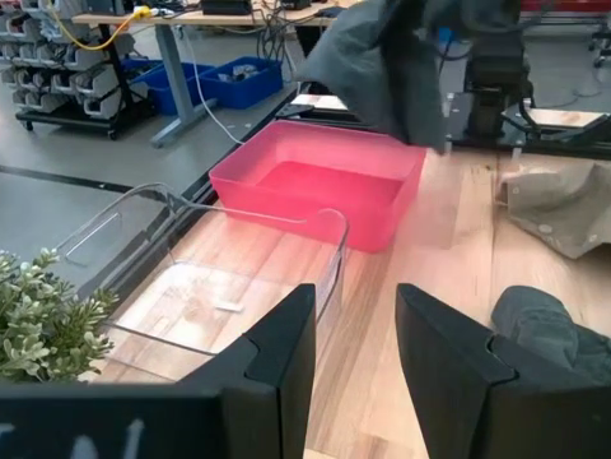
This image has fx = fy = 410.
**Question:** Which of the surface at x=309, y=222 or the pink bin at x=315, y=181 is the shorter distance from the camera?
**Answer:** Closer: the surface at x=309, y=222

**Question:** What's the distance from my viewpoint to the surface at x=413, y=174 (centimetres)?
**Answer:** The camera is 53.9 cm from the surface at x=413, y=174.

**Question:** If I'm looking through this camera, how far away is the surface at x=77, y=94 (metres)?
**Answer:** 2.771 m, roughly.

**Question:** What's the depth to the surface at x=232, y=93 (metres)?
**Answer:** Close to 3.092 m.

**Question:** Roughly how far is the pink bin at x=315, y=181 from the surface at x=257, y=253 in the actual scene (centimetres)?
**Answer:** It comes to 17.6 cm.

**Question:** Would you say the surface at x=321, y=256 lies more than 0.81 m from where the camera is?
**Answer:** no

